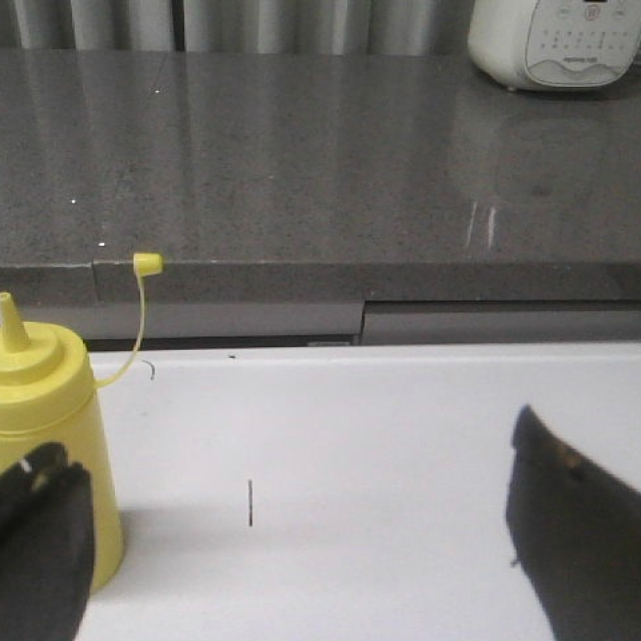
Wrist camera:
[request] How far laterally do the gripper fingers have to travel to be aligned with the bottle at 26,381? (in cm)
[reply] Left by 12.2 cm
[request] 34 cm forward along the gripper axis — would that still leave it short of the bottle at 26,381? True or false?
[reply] False
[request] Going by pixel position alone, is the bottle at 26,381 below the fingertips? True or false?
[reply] False
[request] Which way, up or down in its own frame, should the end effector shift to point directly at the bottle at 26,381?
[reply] Down
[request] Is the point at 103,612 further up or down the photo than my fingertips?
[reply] Down
